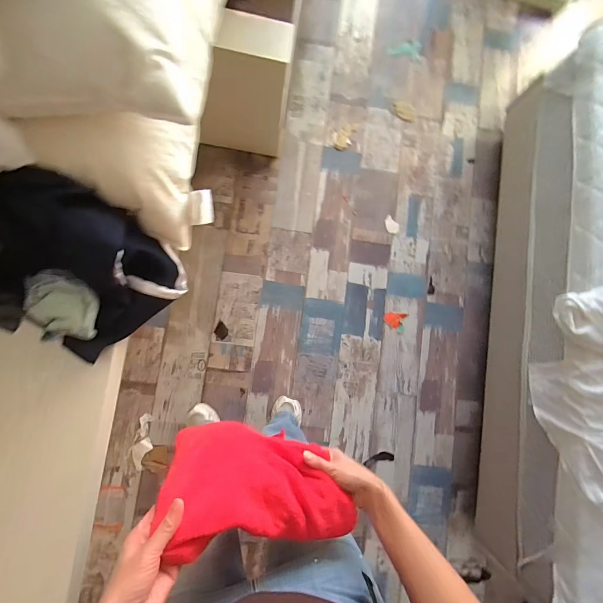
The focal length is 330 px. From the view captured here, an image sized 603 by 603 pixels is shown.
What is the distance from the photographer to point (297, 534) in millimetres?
467

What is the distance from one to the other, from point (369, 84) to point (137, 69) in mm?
1199

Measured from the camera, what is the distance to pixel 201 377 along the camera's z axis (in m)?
1.21

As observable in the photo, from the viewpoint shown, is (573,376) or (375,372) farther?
(375,372)

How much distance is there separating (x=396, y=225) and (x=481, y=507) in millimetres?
1070

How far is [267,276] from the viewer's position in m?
1.25

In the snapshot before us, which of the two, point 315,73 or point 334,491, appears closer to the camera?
point 334,491

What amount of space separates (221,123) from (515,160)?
104.7cm

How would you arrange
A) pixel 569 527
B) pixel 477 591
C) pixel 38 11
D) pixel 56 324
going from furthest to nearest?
pixel 477 591 → pixel 569 527 → pixel 56 324 → pixel 38 11

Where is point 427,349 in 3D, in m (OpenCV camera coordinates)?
(0.492, 0.186, 1.276)

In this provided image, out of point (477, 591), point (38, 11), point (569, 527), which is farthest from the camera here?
point (477, 591)

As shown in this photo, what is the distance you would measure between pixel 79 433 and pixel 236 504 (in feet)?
0.93

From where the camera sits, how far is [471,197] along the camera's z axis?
1.30m

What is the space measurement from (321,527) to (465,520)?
104.9cm

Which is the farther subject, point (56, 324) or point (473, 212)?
point (473, 212)

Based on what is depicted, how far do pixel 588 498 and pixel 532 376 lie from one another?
31.1 cm

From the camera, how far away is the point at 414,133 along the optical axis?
1289 mm

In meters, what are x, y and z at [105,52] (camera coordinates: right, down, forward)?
(-0.190, -0.242, 0.317)

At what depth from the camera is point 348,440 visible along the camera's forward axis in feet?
4.02

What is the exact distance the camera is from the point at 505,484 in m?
1.06

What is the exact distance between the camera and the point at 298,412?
1.18 meters

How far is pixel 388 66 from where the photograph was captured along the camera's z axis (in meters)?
1.27

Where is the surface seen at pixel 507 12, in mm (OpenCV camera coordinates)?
(790, -1110, 1255)
